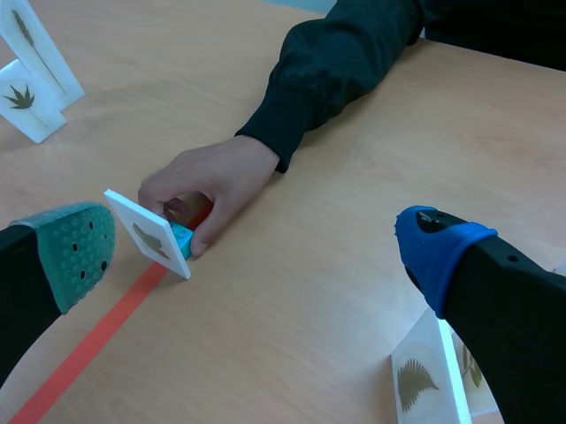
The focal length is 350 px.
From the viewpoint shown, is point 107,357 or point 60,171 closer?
point 107,357

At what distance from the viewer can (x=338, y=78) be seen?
39.0 cm

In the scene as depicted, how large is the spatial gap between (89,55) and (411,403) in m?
0.674

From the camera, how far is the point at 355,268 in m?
0.335

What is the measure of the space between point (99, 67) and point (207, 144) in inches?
10.91

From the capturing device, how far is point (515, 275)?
0.223 feet

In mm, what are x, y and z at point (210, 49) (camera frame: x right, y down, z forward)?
(-129, -267, 570)

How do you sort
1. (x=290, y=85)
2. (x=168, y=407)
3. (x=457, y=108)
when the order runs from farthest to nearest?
(x=457, y=108), (x=290, y=85), (x=168, y=407)

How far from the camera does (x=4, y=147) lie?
0.456m

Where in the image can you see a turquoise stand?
[181,238]

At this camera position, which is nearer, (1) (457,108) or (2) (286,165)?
(2) (286,165)

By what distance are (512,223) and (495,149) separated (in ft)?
0.349

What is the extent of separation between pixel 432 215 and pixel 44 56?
53.3 cm

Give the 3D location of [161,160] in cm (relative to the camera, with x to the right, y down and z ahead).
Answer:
(-15.8, -6.2, 43.0)

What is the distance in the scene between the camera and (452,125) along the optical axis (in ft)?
1.446

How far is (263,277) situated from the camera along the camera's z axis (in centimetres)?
33.4

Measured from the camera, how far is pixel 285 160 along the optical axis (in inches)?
14.74

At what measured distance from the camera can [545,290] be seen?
0.200 feet
